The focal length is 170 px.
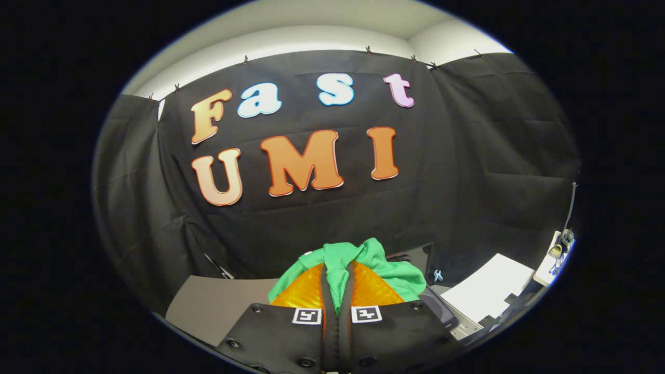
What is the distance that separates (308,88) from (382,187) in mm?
757

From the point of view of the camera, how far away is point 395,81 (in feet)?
2.62

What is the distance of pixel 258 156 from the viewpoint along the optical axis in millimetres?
781

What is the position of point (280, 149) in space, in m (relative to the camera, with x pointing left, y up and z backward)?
(0.278, 0.255, -0.789)

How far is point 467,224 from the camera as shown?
37.43 inches

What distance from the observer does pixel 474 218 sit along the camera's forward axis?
90.8cm

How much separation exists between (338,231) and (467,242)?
98.3 centimetres

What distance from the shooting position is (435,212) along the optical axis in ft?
3.35

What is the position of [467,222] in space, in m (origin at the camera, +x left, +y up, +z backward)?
(-0.960, -0.236, -0.966)

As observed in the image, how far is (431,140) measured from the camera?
915 millimetres

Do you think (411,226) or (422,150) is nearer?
(422,150)

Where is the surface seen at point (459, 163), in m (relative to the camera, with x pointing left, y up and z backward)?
(-0.871, 0.250, -0.961)

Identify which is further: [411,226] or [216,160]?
[411,226]

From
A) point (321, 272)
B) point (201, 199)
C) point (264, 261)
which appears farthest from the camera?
point (264, 261)

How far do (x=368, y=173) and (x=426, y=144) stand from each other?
446 millimetres

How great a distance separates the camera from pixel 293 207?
0.89 m

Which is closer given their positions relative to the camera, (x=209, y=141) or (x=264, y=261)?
(x=209, y=141)

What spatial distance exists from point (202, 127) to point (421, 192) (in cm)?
139.7

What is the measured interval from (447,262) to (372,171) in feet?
3.50

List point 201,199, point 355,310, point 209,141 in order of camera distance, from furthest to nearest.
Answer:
1. point 201,199
2. point 209,141
3. point 355,310

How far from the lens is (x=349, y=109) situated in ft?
2.62

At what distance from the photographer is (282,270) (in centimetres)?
101.1

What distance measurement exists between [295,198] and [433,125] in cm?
100.8
